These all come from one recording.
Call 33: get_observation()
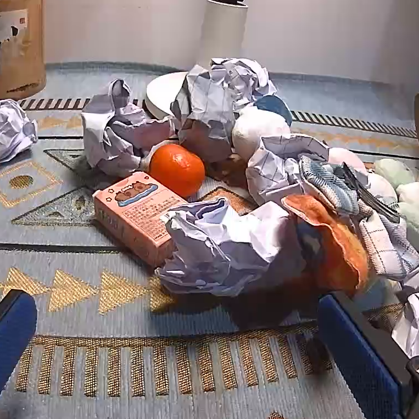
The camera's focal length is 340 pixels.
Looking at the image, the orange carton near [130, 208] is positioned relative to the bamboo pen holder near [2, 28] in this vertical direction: down.
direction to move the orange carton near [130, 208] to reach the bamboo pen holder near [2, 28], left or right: left
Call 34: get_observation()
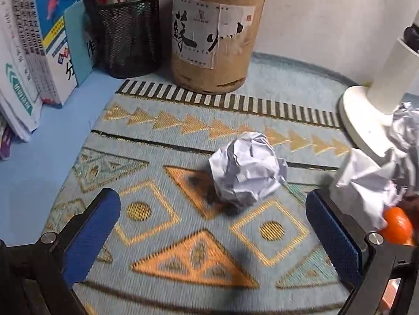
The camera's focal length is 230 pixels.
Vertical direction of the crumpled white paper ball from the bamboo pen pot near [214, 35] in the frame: down
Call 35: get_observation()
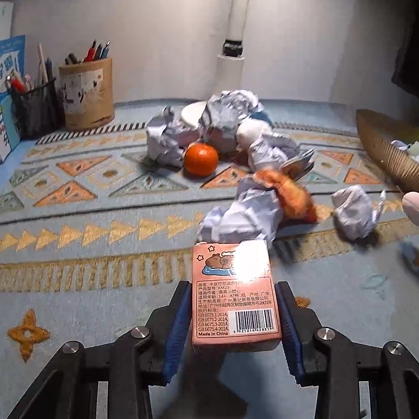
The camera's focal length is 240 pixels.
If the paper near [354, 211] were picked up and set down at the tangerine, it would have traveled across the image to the left.
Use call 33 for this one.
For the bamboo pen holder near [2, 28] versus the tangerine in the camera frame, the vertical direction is up.
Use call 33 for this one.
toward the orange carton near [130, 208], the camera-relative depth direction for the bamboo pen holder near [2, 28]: closer
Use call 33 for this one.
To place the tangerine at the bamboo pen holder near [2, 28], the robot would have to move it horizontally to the left in the image.
